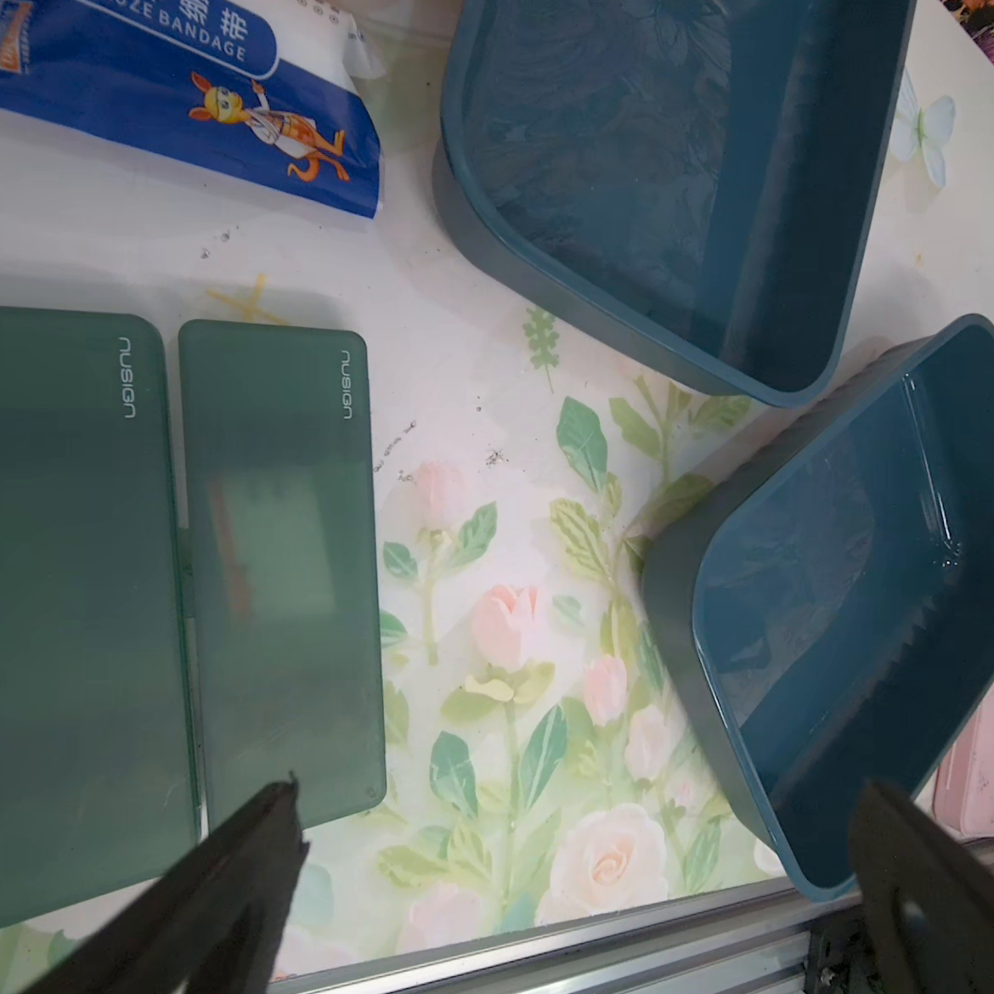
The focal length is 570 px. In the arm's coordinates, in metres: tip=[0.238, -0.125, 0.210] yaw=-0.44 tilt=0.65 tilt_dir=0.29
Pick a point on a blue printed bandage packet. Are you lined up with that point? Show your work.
Blue printed bandage packet: pixel (139, 96)
Where the gripper would land if it went straight down: (382, 598)
Error right in the picture ≈ -0.080 m
Error up in the picture ≈ 0.179 m
Picture right, in the arm's axes = (cos(yaw), sin(yaw)) = (cos(-0.44), sin(-0.44)) = (0.905, -0.426)
Picture up, in the arm's axes = (-sin(yaw), cos(yaw)) = (0.426, 0.905)
Move = error right × picture right + error up × picture up = -0.080 × (0.905, -0.426) + 0.179 × (0.426, 0.905) = (0.004, 0.196) m
Goal = tip + move = (0.238, -0.125) + (0.004, 0.196) = (0.242, 0.071) m
Length of the move = √(0.004² + 0.196²) = 0.196 m
Lined up (within 0.02 m)? 0.196 ≥ 0.02, so no
